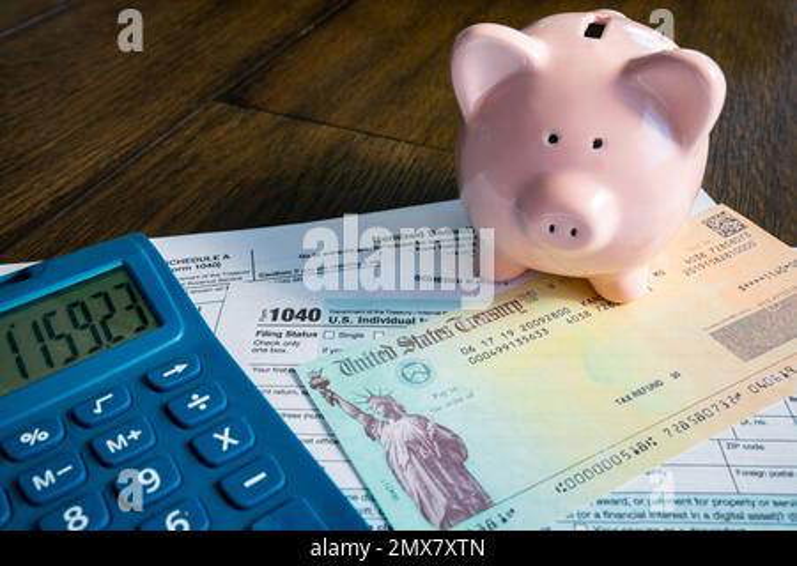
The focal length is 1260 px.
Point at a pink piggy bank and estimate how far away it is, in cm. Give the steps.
Pixel: (583, 142)
Endpoints: (558, 15), (608, 298)
Size in pixels = sqrt((608 - 558)^2 + (298 - 15)^2) = 287 px
Actual size ≈ 9.7 cm
Depth = focal length * actual size / size in pixels = 1260 * 9.7 / 287 = 42.6 cm
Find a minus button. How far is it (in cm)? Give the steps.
Pixel: (254, 483)
Endpoints: (225, 496), (280, 469)
Size in pixels = sqrt((280 - 225)^2 + (496 - 469)^2) = 61 px
Actual size ≈ 1.9 cm
Depth = focal length * actual size / size in pixels = 1260 * 1.9 / 61 = 39.2 cm
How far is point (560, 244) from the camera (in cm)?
43.4
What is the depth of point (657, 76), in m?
0.416
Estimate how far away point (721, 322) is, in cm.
46.4
